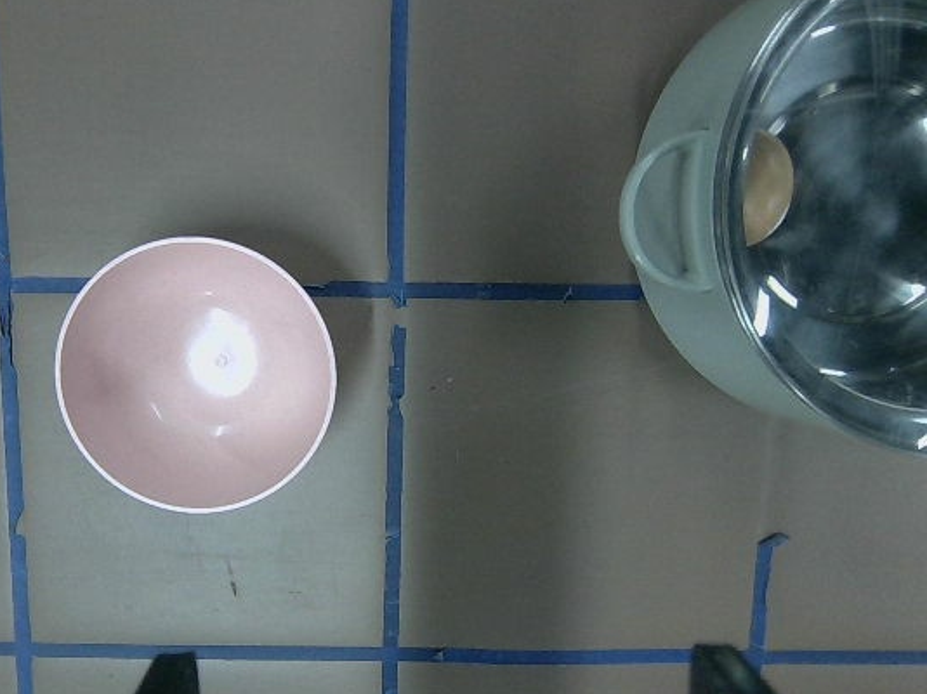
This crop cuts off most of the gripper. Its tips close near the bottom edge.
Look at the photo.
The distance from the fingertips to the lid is 41 cm.
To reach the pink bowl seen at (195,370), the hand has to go left.
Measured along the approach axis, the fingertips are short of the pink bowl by 33 cm.
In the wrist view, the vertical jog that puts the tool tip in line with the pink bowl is 3 cm up.
